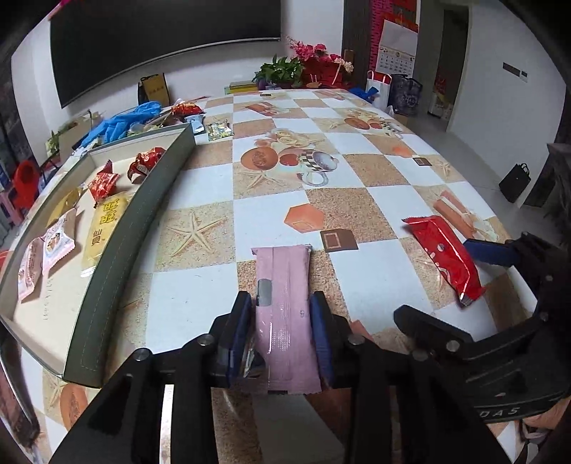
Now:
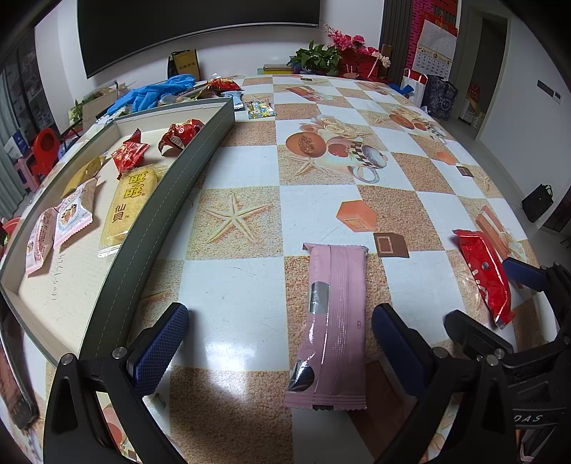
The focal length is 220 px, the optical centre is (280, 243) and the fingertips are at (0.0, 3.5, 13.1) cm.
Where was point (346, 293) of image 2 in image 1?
[288, 287]
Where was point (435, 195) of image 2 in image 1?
[387, 188]
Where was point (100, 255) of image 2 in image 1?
[83, 275]
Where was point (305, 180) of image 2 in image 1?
[256, 191]
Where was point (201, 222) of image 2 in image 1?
[166, 238]
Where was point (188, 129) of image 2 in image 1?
[153, 157]
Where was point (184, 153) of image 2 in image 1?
[146, 180]
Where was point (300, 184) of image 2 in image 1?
[251, 196]
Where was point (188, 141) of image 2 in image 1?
[151, 169]
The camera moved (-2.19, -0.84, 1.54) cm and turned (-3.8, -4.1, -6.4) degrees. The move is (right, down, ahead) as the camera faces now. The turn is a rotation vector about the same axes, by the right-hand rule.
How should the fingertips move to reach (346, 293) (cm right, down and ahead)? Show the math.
Same point in image 1: (288, 287)
Lens distortion: too large to triangulate
Estimated depth ≈ 10.3 cm
Right of the camera ≈ 3.2 cm
Down from the camera ≈ 2.5 cm
Offset = (right, down, depth) - fingertips = (3.2, 2.5, 10.3) - (0.0, 3.5, 13.1) = (3.2, -1.0, -2.8) cm
Would closing now pinch that exact spot? maybe
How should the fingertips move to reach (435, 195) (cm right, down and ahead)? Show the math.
Same point in image 1: (387, 188)
Lens distortion: too large to triangulate
Estimated depth ≈ 16.9 cm
Right of the camera ≈ 14.9 cm
Down from the camera ≈ -4.6 cm
Offset = (right, down, depth) - fingertips = (14.9, -4.6, 16.9) - (0.0, 3.5, 13.1) = (14.9, -8.1, 3.8) cm
Would closing now pinch that exact spot? no
